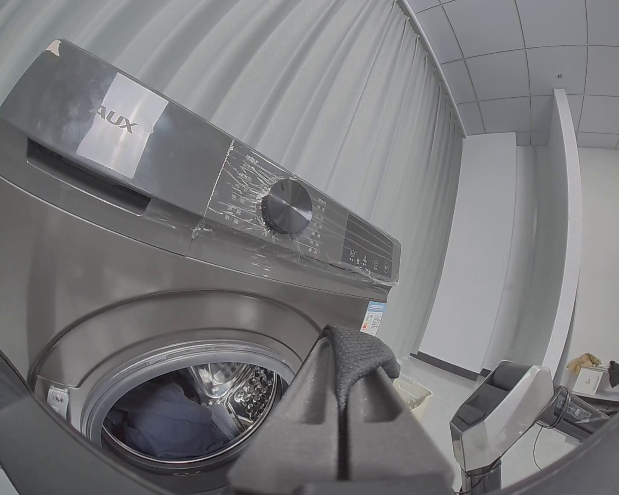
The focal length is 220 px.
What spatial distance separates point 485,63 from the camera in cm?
127.7

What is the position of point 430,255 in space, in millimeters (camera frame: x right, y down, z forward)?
(1135, 100, 1934)

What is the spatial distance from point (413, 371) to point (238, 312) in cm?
221.2

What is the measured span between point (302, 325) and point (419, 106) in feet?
6.264

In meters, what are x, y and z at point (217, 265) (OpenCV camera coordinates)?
(-0.091, 0.019, 0.216)

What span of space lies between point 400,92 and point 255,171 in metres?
1.611

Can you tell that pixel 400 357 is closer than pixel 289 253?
No

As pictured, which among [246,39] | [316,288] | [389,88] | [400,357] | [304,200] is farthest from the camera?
[400,357]

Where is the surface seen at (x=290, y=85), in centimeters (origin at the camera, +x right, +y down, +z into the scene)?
(-9.5, -67.1, 79.3)

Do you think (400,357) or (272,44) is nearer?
(272,44)

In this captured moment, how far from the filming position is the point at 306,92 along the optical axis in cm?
84.7

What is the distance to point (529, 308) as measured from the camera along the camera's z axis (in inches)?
64.08

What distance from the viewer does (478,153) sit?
7.098 ft

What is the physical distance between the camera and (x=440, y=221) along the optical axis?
197.7cm

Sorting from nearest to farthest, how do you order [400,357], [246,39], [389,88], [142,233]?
[142,233] → [246,39] → [389,88] → [400,357]

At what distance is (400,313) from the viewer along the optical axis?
1.754 meters

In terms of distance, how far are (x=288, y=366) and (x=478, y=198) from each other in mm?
2737

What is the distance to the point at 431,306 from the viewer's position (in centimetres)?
218.0

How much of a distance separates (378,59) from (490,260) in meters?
2.165

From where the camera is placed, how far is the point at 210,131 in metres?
0.190

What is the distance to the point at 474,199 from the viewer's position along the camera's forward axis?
2.114 meters

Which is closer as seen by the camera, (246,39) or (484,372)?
(246,39)

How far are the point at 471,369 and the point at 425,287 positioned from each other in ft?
3.324
